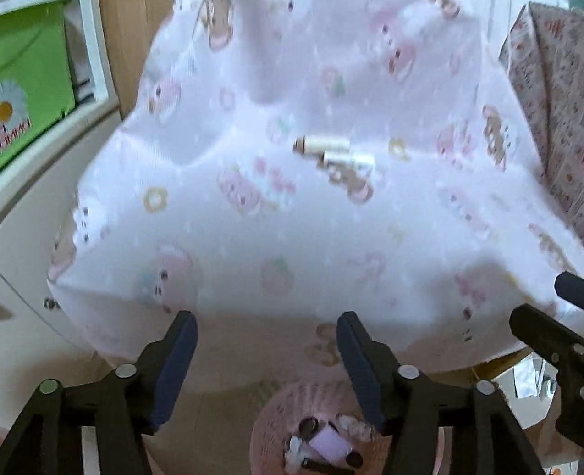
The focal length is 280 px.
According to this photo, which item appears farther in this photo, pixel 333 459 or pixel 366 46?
pixel 333 459

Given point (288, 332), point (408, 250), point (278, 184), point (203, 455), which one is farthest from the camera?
point (203, 455)

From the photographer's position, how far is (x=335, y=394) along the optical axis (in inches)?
16.45

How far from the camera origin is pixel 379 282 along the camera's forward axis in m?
0.177

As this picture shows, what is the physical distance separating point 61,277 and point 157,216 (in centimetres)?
9.7

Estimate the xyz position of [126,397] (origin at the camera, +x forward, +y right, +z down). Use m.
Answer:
(0.058, -0.044, 0.044)

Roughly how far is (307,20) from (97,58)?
0.457 m

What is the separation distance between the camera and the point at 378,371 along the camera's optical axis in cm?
7.5

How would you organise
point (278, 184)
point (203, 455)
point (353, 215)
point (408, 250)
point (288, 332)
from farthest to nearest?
point (203, 455), point (278, 184), point (353, 215), point (408, 250), point (288, 332)

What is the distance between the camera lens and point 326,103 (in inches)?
10.73

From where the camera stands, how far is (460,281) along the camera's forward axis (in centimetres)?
17.8

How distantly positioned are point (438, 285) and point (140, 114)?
29.4cm

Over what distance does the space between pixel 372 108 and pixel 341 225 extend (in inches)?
6.00

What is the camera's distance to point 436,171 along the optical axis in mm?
286

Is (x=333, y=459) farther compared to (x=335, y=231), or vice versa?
(x=333, y=459)

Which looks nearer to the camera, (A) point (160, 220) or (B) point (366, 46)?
(A) point (160, 220)

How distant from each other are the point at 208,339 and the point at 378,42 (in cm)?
31.0

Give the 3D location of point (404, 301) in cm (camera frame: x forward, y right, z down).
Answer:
(16.7, 7.3, 4.0)

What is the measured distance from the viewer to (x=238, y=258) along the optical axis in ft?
0.613

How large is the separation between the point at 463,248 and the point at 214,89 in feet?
0.900

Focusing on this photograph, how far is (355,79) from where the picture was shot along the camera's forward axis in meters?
0.254

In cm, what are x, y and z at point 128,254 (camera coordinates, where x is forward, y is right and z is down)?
(18.4, -12.2, 1.2)

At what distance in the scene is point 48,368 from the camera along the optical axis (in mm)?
312
